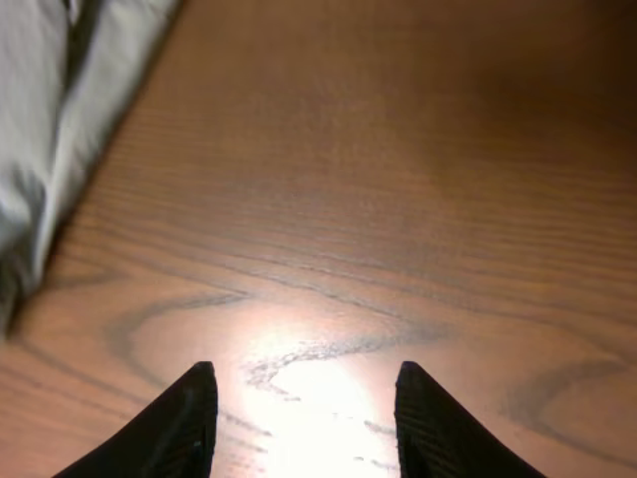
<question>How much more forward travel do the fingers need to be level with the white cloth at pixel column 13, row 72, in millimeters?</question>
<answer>I'd say 218 mm.</answer>
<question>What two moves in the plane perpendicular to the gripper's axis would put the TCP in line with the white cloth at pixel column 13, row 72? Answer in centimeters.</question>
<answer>Move the gripper 19 cm to the left and 5 cm up.</answer>
